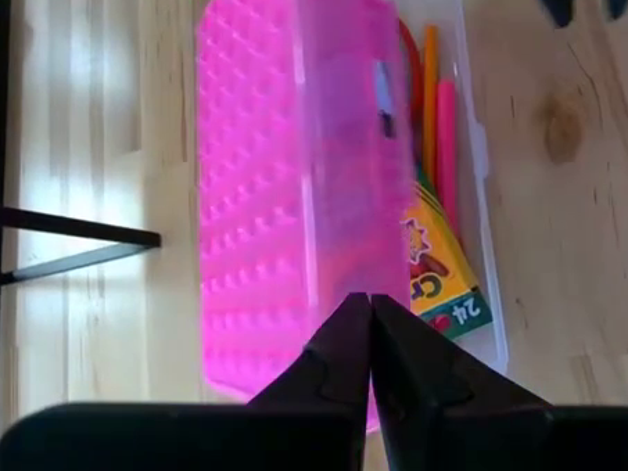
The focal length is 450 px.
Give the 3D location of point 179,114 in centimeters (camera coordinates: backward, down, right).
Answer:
(-35.3, -9.4, -10.4)

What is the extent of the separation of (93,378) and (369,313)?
0.331 m

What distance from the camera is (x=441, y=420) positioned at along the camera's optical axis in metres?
0.058

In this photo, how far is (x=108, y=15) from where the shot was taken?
16.30 inches

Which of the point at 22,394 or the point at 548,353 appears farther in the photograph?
the point at 22,394

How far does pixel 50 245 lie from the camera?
1.314ft

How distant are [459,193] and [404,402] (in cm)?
18.3

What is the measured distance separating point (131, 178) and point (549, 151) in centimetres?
30.3

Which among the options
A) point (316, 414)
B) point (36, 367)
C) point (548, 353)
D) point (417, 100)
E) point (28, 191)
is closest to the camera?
point (316, 414)

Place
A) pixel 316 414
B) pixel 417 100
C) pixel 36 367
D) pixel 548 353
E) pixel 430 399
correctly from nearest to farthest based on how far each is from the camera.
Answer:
pixel 316 414 → pixel 430 399 → pixel 548 353 → pixel 417 100 → pixel 36 367

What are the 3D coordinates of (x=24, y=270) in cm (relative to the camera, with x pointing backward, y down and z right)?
(-41.2, 3.2, -25.9)

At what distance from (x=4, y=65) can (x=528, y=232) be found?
527mm

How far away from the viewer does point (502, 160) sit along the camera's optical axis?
0.757 ft

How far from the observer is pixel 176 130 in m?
0.351

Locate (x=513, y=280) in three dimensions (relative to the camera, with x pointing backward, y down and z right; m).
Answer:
(-0.220, 0.023, 0.100)

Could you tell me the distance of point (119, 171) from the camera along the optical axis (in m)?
0.374

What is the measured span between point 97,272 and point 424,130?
27.9cm

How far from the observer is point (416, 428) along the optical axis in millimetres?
68

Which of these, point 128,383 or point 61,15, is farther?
point 61,15

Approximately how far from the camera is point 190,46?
358 millimetres

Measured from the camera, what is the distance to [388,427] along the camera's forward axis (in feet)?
0.279

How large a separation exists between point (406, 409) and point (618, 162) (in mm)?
196

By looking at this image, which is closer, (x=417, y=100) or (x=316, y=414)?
(x=316, y=414)
